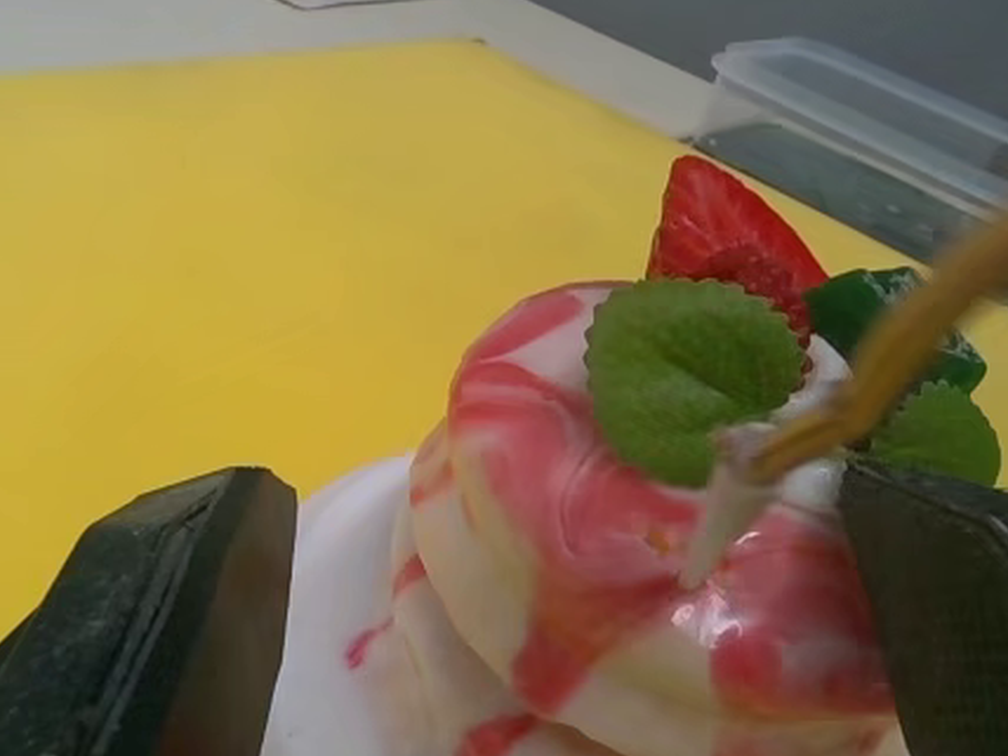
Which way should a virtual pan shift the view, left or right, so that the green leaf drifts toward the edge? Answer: left
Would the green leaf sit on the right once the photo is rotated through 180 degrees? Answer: no
